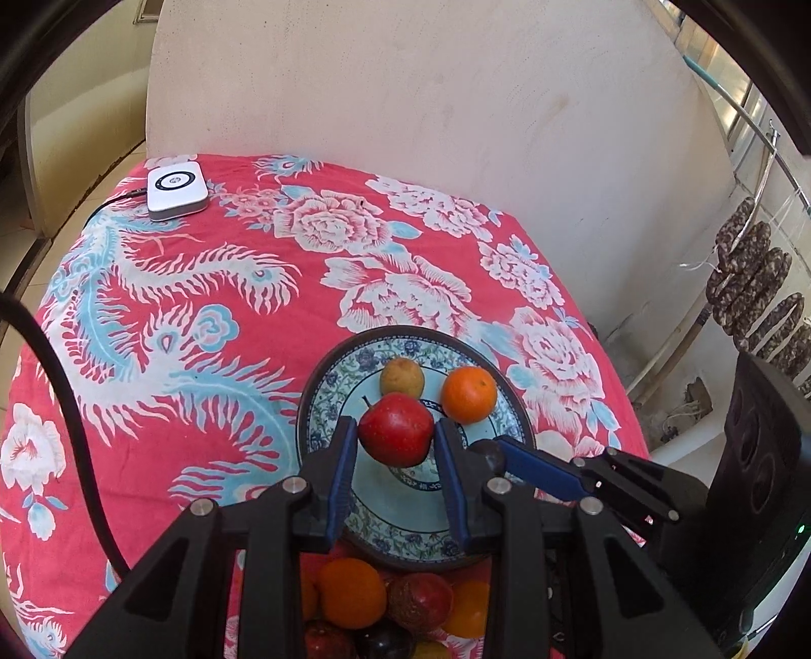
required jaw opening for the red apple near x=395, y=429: 29 mm
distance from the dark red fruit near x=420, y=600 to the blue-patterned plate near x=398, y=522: 49 mm
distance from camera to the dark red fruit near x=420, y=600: 93 mm
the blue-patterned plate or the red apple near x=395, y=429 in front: The red apple
